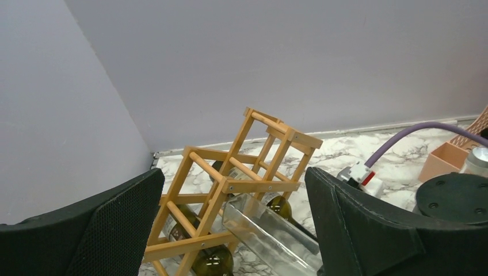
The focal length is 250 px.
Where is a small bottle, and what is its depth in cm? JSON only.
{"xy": [475, 167], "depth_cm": 35.7}
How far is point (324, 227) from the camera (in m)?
0.118
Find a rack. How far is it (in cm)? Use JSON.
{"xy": [161, 249], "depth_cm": 33.0}
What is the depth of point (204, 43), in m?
0.613
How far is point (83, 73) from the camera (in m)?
0.568
